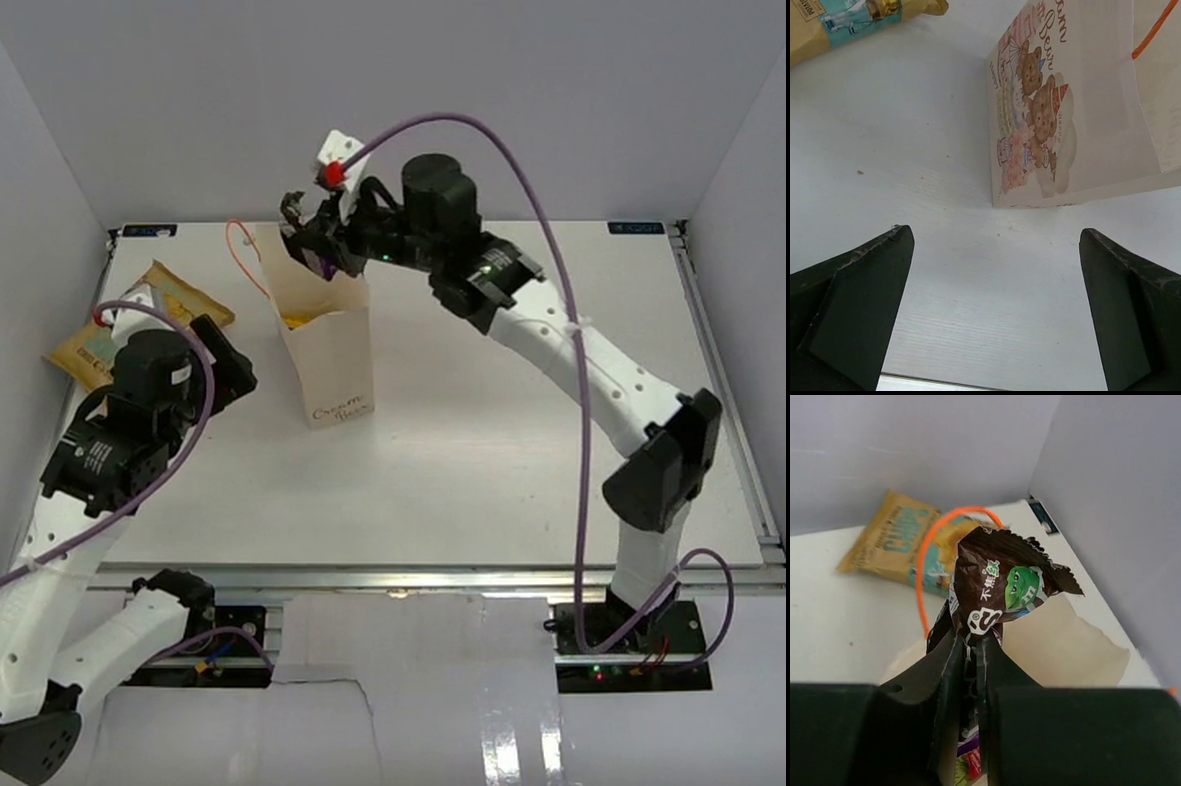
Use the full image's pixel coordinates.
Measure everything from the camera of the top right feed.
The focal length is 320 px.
What's the along-axis gap between the gripper tips and the chip bag @ column 825, row 29? Round it. Write numbers in words.
Answer: twenty-five centimetres
Relative to where the hand is now, is the chip bag @ column 825, row 29 left or right?
Answer: left
